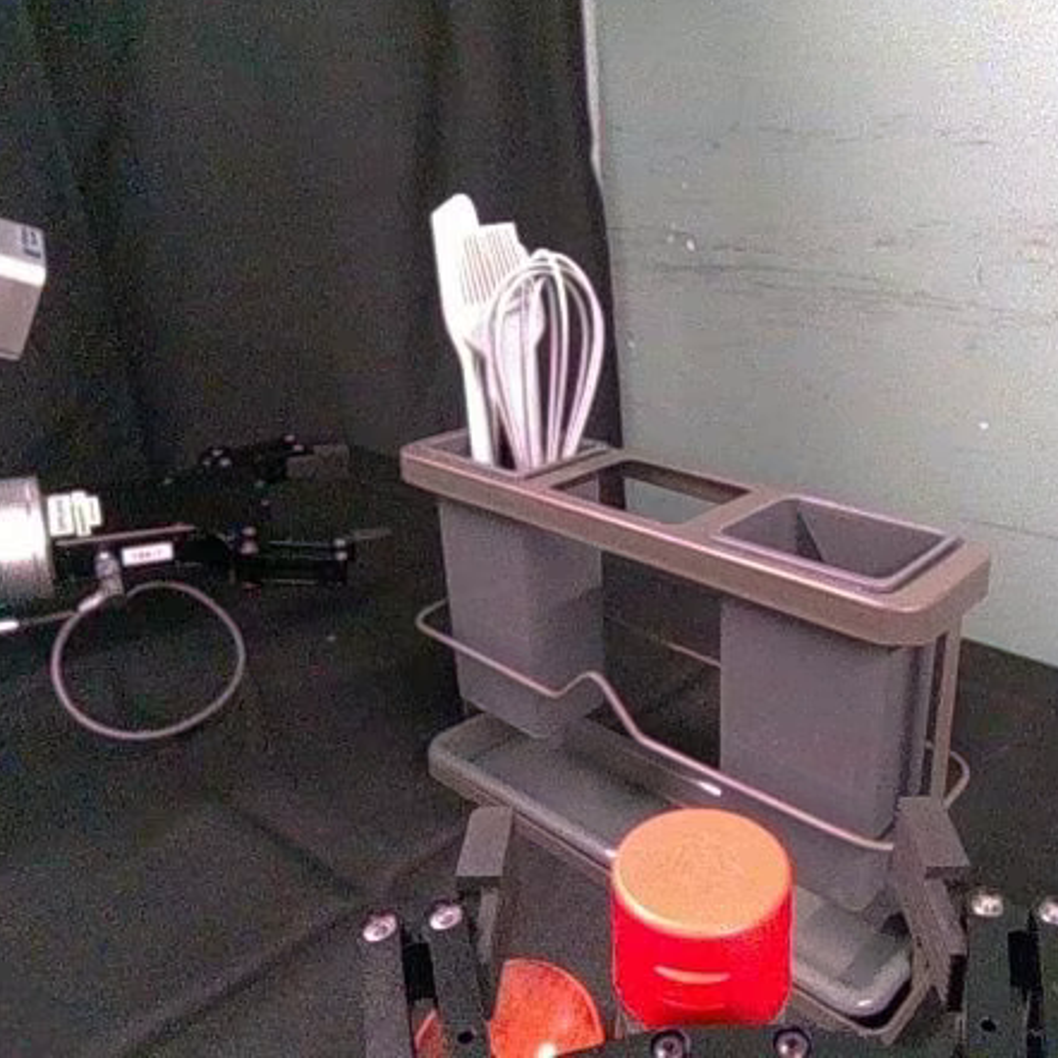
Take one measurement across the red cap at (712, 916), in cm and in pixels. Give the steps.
Physical span ≈ 2.8 cm
Edges: (609, 916), (793, 916)
Span in the image = 793 − 609 = 184 px
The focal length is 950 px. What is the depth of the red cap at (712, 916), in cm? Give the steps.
Depth = focal length × physical span / span in the image = 950 × 2.8 / 184 = 14.5 cm
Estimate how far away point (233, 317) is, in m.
0.869
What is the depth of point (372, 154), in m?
0.895
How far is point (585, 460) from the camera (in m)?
0.374
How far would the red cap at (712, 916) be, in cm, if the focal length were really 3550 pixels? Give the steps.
Depth = focal length × physical span / span in the image = 3550 × 2.8 / 184 = 54.0 cm
